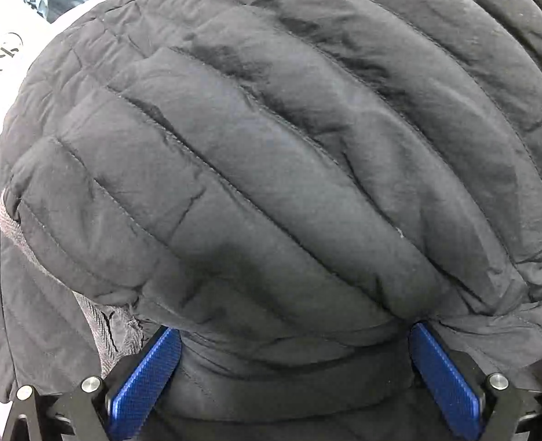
How far off is the spot at pixel (x=221, y=283) from whoever took this picture? -> About 7.9 cm
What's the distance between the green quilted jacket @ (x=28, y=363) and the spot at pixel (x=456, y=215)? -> The camera can't see the green quilted jacket from here.
The black quilted puffer jacket @ (x=295, y=154): more than 3 cm from the lens or not? (yes/no) -> Yes
Need depth of the spot at pixel (x=260, y=375) from the camera. -> About 9.7 cm
